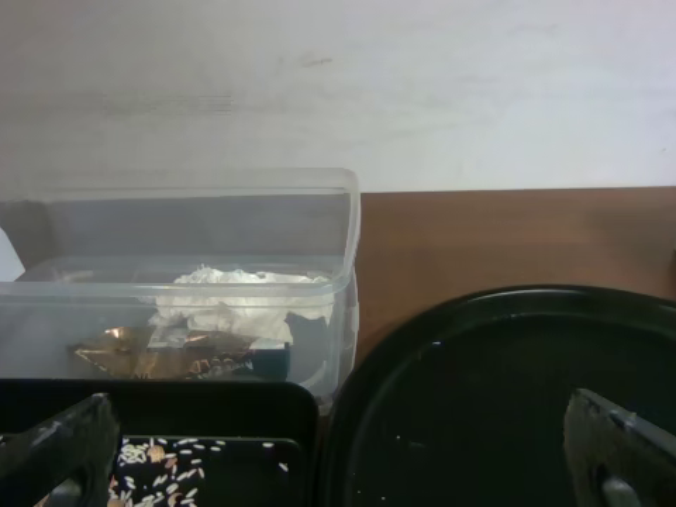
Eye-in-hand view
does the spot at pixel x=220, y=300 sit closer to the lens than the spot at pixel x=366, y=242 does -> Yep.
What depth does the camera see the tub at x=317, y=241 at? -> 44.5 cm.
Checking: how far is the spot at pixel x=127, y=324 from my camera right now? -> 27.3 cm.
